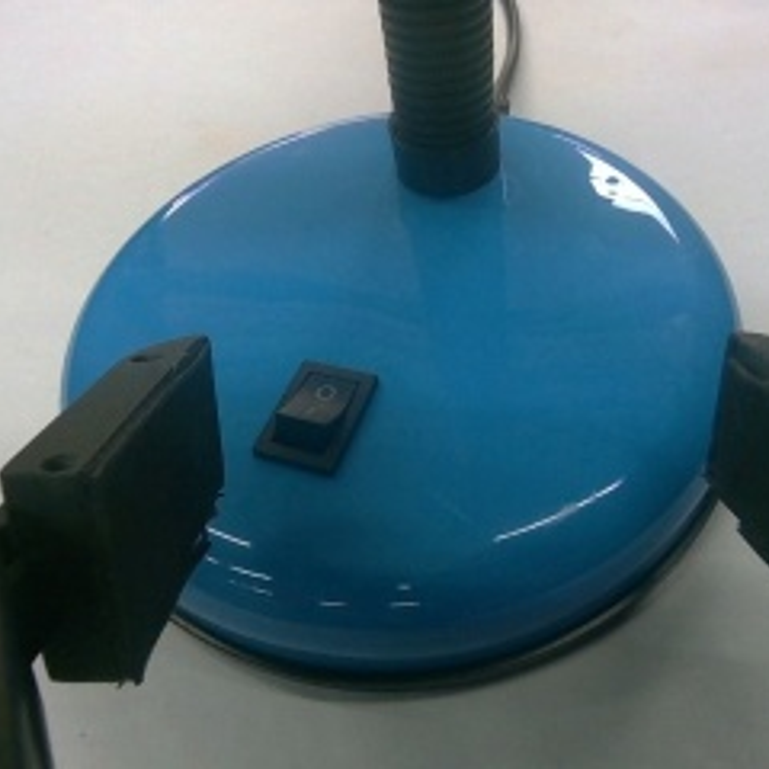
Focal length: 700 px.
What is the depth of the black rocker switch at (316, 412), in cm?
12.5
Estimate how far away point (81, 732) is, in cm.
11.7
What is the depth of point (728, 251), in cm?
17.4
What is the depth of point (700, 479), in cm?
12.0
